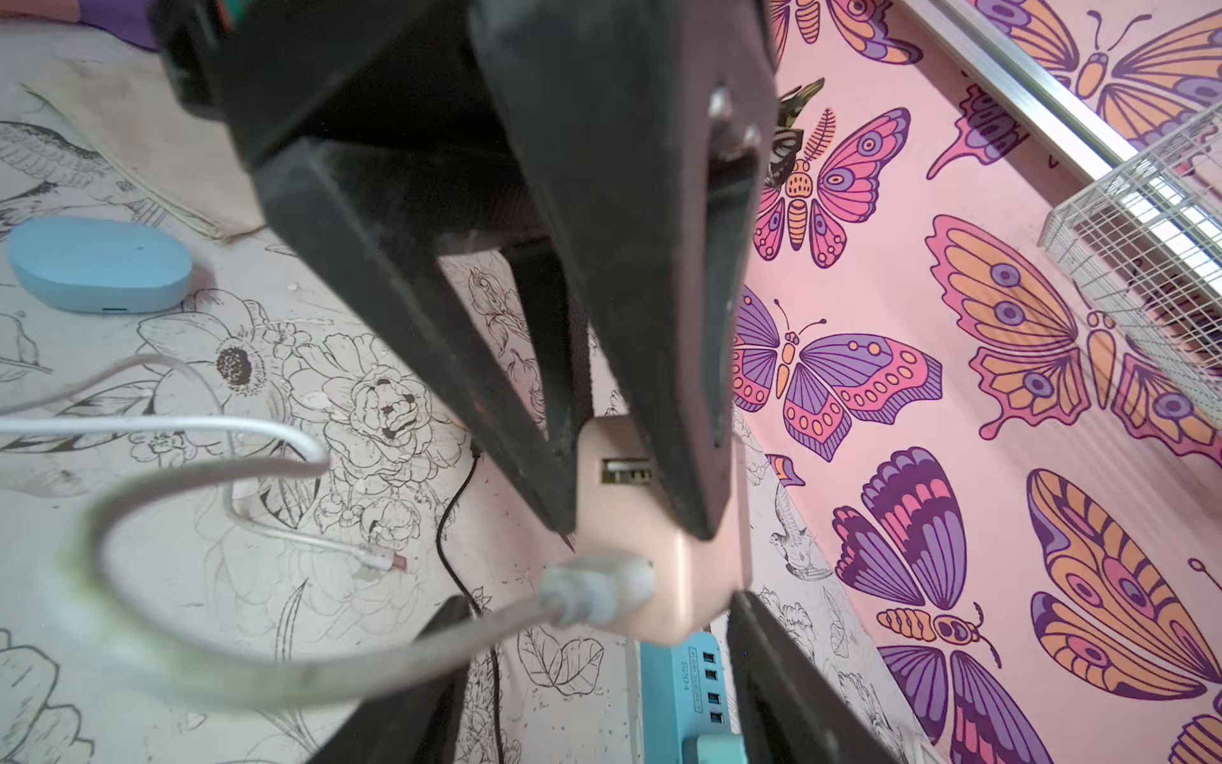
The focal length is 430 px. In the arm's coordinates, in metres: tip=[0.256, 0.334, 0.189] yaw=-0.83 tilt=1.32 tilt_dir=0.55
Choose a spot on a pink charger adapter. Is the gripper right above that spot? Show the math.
Pink charger adapter: at (660, 528)
Going straight down, the gripper lands at: (603, 619)
Offset right in the picture ≈ -0.007 m (measured parallel to the ground, though from here the point appears right of the landing spot)
Offset up in the picture ≈ 0.007 m
Picture right, in the arm's axes = (cos(yaw), sin(yaw)) = (cos(-0.83), sin(-0.83)) = (0.675, -0.738)
Picture up, in the arm's axes = (-sin(yaw), cos(yaw)) = (0.738, 0.675)
Move = offset right · picture right + offset up · picture up = -0.007 · (0.675, -0.738) + 0.007 · (0.738, 0.675) = (0.000, 0.010) m
New position = tip + move = (0.256, 0.334) + (0.000, 0.010) = (0.256, 0.344) m
Length of the move = √(0.000² + 0.010²) = 0.010 m
Lined up (within 0.02 m)? 0.010 < 0.02, so yes
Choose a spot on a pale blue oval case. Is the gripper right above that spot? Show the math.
Pale blue oval case: at (98, 265)
Going straight down, the gripper lands at: (603, 619)
Offset right in the picture ≈ -0.189 m
Offset up in the picture ≈ 0.143 m
Picture right, in the arm's axes = (cos(yaw), sin(yaw)) = (cos(-0.83), sin(-0.83)) = (0.675, -0.738)
Picture up, in the arm's axes = (-sin(yaw), cos(yaw)) = (0.738, 0.675)
Move = offset right · picture right + offset up · picture up = -0.189 · (0.675, -0.738) + 0.143 · (0.738, 0.675) = (-0.022, 0.236) m
New position = tip + move = (0.256, 0.334) + (-0.022, 0.236) = (0.234, 0.570) m
Length of the move = √((-0.022)² + 0.236²) = 0.237 m
Lined up (within 0.02 m)? 0.237 ≥ 0.02, so no
